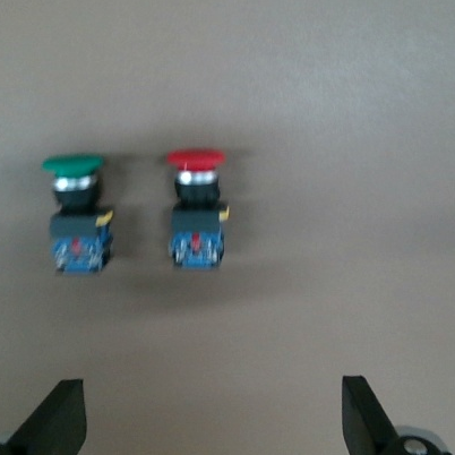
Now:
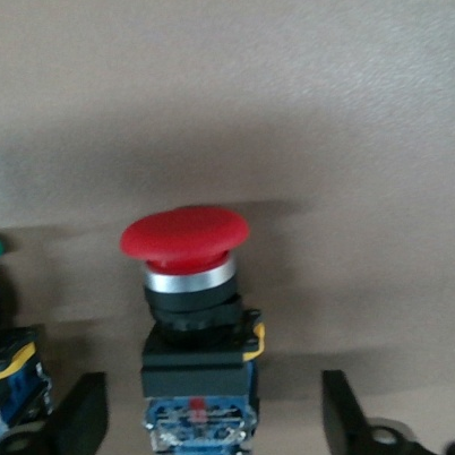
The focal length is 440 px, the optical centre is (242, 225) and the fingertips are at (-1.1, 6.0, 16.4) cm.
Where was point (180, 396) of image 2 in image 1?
[188, 232]
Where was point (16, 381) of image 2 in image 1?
[103, 229]
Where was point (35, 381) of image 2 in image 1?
[108, 235]
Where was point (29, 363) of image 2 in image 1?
[108, 223]
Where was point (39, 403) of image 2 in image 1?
[107, 248]
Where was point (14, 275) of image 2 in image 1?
[103, 178]
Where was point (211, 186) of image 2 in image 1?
[208, 138]
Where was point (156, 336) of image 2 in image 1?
[179, 203]
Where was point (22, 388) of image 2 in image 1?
[103, 235]
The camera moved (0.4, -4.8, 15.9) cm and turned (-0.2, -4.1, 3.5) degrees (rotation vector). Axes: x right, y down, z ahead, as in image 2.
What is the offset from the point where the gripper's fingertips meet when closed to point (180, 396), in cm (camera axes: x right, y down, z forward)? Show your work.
Match in image 1: (188, 232)
Lens distortion: small
With the camera's turn undone = (188, 232) rotated by (0.2, 4.1, -3.5) degrees = (220, 233)
Shift in y = 233 - 396 = -163 px
Pixels from centre = 233 - 225 = 8 px
Depth = (focal length × move down - pixels from centre × move ahead) / shift = (440 × (-4.8) - 8 × 15.9) / (-163) = (-2112 - 127.2) / (-163) = -2239.2 / (-163) = 13.7 cm
Right of the camera = (x - centre x) × depth / focal length = (180 - 242) × 13.7 / 440 = -1.9 cm
Down from the camera = (y - centre y) × depth / focal length = (396 - 225) × 13.7 / 440 = 5.3 cm
Offset = (right, down, depth) - fingertips = (-1.9, 5.3, 13.7) - (-1.1, 6.0, 16.4) = (-0.8, -0.7, -2.7) cm
Would the fingertips close on that exact spot? maybe
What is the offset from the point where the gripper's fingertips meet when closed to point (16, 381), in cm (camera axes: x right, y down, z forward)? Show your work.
Match in image 1: (103, 229)
Lens distortion: small
With the camera's turn undone = (103, 229) rotated by (0.2, 4.1, -3.5) degrees = (137, 235)
Shift in y = 235 - 381 = -146 px
Pixels from centre = 235 - 225 = 10 px
Depth = (focal length × move down - pixels from centre × move ahead) / shift = (440 × (-4.8) - 10 × 15.9) / (-146) = (-2112 - 159) / (-146) = -2271 / (-146) = 15.6 cm
Right of the camera ≈ -8.2 cm
Down from the camera ≈ 5.6 cm
Offset = (right, down, depth) - fingertips = (-8.2, 5.6, 15.6) - (-1.1, 6.0, 16.4) = (-7.1, -0.4, -0.8) cm
Would the fingertips close on that exact spot? no
